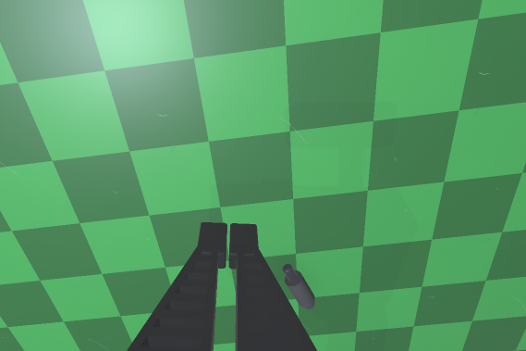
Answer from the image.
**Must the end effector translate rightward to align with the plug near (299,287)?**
Yep

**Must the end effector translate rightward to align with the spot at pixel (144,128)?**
Nope

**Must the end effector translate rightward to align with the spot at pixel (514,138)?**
Yep

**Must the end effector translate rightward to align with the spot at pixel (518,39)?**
Yep

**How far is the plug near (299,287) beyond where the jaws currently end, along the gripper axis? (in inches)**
3.3 in ahead.

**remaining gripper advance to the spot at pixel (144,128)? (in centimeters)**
The spot at pixel (144,128) is 10.1 cm ahead.

